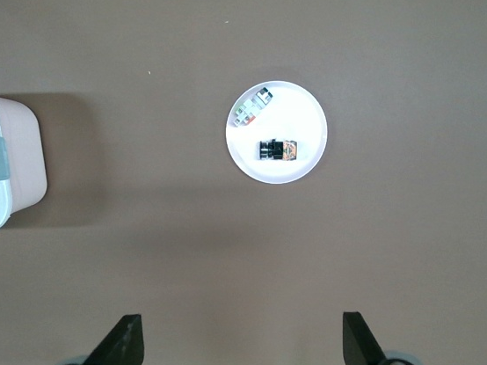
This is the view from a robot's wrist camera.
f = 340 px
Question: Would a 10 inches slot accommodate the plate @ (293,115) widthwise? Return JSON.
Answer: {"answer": true}

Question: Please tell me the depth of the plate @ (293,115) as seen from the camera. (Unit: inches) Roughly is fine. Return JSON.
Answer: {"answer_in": 25}

